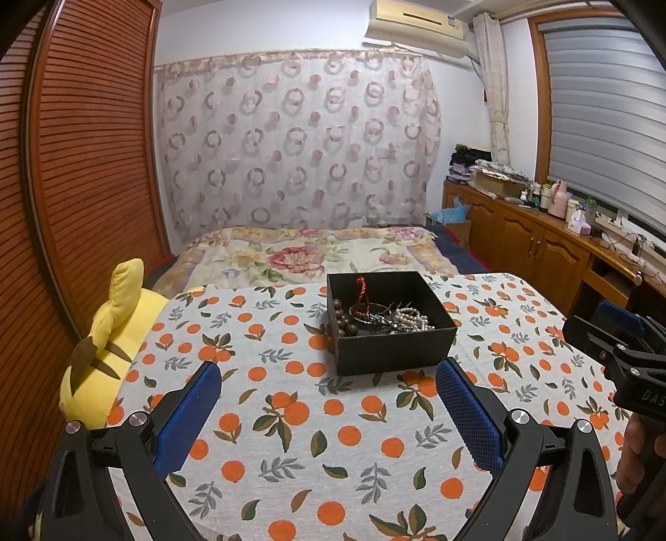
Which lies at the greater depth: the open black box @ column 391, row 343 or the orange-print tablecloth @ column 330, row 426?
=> The open black box.
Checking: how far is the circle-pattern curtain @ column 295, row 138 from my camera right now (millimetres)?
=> 1880 mm.
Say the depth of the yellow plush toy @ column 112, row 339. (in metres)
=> 0.400 m.
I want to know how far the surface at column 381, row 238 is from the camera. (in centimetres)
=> 143.0 cm.
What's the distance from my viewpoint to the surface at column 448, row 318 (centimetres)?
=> 27.1 cm.
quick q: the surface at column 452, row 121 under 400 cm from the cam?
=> Yes.
